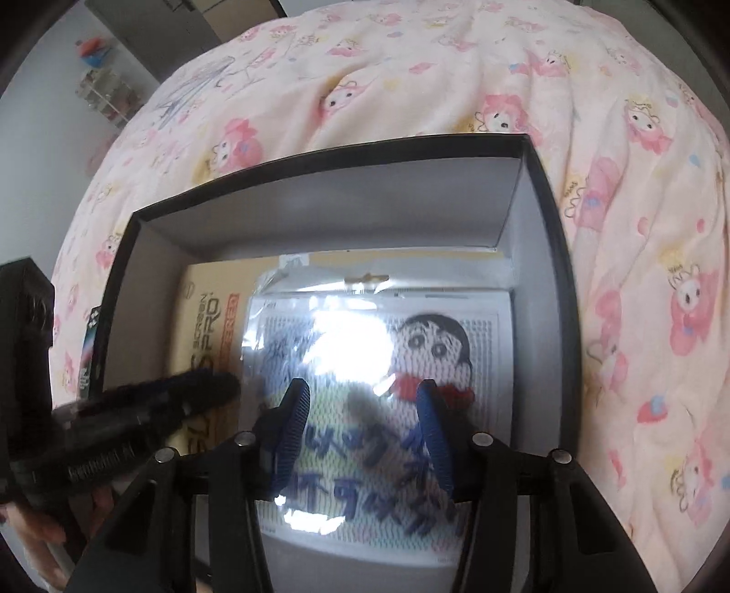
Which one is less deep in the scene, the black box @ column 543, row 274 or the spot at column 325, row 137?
the black box @ column 543, row 274

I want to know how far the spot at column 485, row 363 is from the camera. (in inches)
approximately 5.4 in

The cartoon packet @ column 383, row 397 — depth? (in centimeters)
approximately 14.7 cm

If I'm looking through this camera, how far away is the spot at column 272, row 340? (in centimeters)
approximately 17.5 cm

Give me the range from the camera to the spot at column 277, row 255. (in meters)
approximately 0.220 m

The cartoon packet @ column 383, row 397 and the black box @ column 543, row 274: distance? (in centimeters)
approximately 10.1 cm

